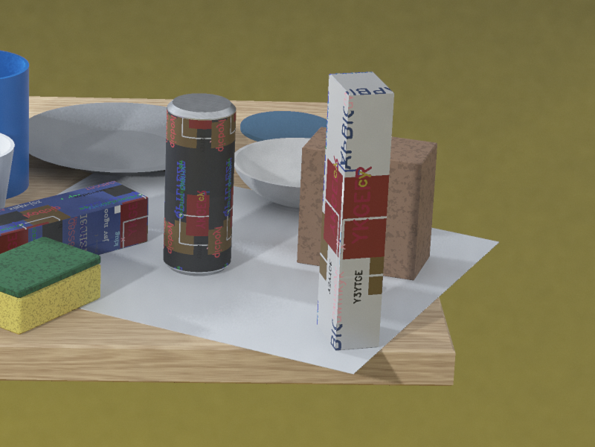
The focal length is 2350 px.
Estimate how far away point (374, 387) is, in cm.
316.4
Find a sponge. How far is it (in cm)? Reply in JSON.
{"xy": [45, 283], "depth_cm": 171.8}
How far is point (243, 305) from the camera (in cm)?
177.7
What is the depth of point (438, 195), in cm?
385.2
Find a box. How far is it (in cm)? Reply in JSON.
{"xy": [355, 209], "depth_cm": 167.0}
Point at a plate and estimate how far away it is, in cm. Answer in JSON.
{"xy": [102, 138], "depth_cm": 210.0}
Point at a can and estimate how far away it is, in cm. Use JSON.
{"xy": [199, 184], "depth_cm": 179.4}
